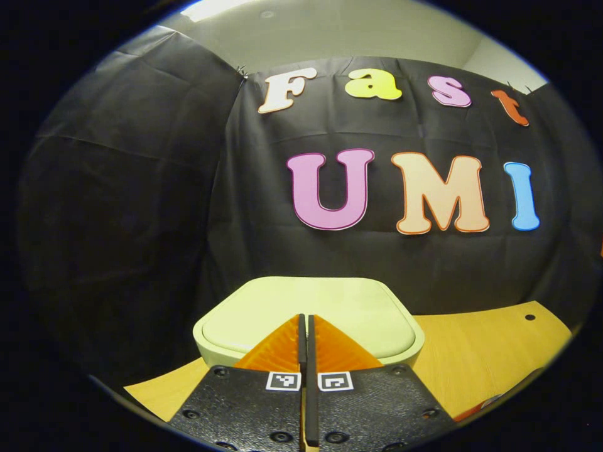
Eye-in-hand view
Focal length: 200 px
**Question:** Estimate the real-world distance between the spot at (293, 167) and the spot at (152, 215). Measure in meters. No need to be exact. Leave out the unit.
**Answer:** 0.51

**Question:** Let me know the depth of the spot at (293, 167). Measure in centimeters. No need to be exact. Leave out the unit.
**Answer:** 69

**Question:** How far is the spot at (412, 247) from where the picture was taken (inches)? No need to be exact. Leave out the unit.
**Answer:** 22

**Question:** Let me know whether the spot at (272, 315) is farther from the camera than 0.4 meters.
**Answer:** no

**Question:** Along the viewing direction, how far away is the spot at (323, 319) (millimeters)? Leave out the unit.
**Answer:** 137

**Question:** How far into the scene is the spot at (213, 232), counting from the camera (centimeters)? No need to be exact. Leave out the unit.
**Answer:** 77

